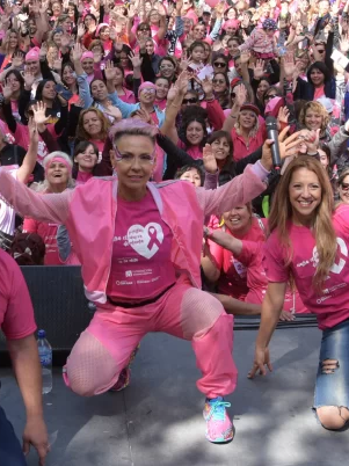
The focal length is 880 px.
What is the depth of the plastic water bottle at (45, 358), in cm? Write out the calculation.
Edges: (42, 329), (49, 392)
Real size ≈ 35.3 cm
Size in pixels = √((49 - 42)² + (392 - 329)²) = 63 px
Depth = focal length × real size / size in pixels = 880 × 35.3 / 63 = 493.1 cm
